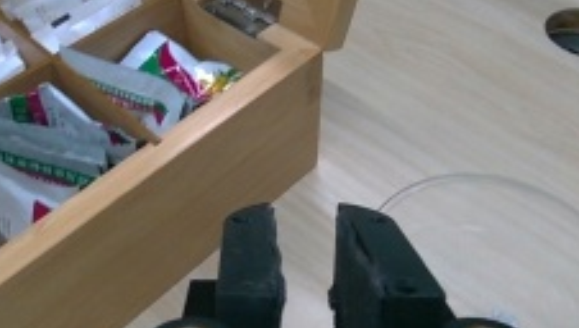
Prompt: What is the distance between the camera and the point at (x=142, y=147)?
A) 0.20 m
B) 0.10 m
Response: A

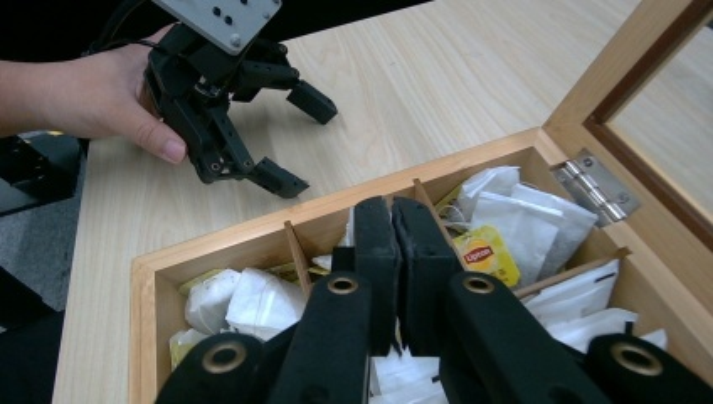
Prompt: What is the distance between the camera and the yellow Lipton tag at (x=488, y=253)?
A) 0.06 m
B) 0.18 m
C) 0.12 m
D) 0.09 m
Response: B

